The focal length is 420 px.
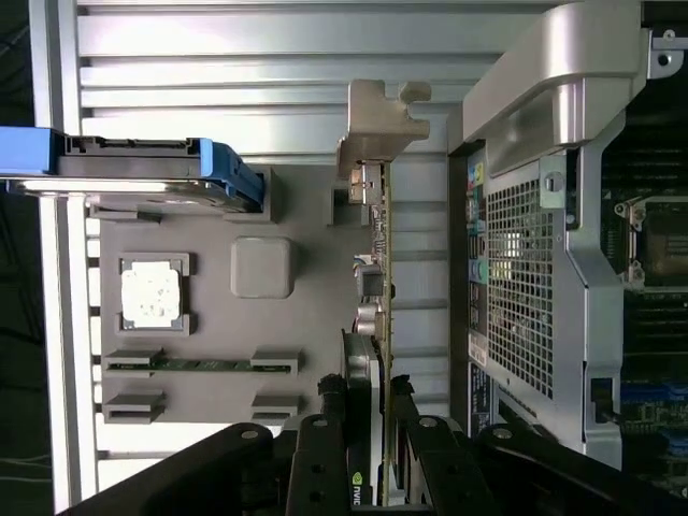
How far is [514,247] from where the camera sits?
246 millimetres

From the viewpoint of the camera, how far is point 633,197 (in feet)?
1.069

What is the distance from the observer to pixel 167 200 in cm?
22.6

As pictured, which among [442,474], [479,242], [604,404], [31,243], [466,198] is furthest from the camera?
[31,243]

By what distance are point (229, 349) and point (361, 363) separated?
218mm

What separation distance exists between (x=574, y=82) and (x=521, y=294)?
0.111 metres

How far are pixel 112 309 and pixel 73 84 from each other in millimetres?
182

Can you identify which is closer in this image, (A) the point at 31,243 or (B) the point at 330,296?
(B) the point at 330,296

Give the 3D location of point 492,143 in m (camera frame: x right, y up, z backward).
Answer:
(0.099, 0.079, -0.279)

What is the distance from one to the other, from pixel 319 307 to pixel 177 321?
0.110m

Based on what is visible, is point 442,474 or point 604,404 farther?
point 604,404

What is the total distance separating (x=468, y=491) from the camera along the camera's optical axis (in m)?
0.076

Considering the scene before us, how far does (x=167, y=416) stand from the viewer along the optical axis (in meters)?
0.340

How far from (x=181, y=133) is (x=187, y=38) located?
76 millimetres

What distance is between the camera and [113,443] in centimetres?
34.8

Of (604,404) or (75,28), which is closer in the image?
(604,404)

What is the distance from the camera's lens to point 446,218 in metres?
0.343

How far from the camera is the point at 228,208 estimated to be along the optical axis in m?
0.265

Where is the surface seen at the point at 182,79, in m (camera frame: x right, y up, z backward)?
(-0.129, 0.148, -0.336)

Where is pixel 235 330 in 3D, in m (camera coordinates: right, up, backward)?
(-0.085, -0.054, -0.338)

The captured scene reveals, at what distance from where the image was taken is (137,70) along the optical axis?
33.6 centimetres

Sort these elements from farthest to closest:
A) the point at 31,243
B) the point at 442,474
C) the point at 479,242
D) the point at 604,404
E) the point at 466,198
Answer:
the point at 31,243 → the point at 466,198 → the point at 479,242 → the point at 604,404 → the point at 442,474

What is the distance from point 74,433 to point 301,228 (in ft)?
0.836
